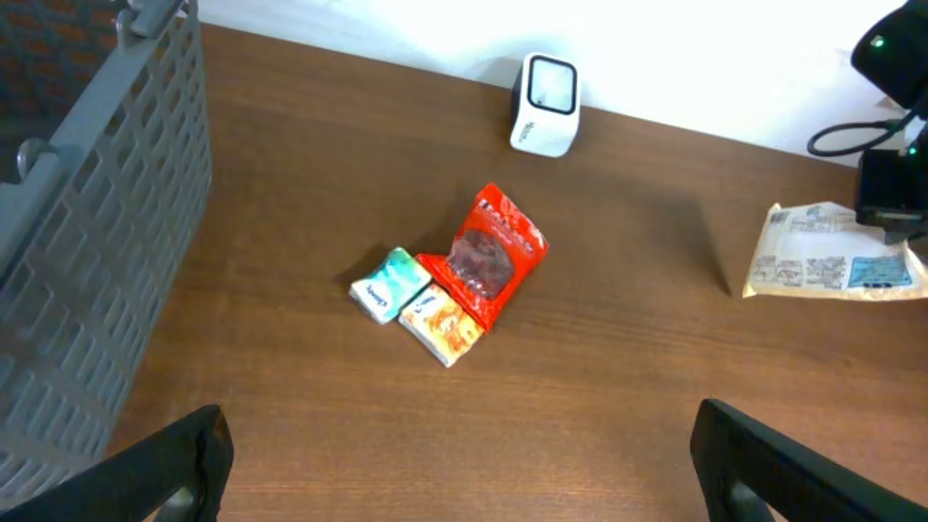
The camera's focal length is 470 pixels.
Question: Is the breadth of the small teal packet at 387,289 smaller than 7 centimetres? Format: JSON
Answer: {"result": true}

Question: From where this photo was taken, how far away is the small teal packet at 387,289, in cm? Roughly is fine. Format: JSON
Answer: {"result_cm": 49}

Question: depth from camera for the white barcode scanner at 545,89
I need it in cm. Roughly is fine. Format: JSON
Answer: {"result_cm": 66}

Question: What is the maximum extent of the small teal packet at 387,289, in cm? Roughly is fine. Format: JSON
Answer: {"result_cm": 7}

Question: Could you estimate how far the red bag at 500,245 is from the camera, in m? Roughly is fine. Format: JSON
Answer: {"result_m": 0.55}

